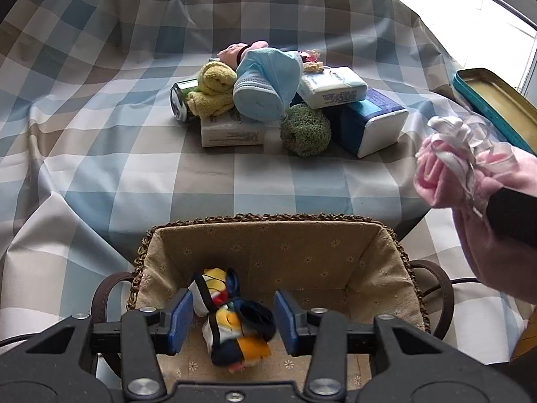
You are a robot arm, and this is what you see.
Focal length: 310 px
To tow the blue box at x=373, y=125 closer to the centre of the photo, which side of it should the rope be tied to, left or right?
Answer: left
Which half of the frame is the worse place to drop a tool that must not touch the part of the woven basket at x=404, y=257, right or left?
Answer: right
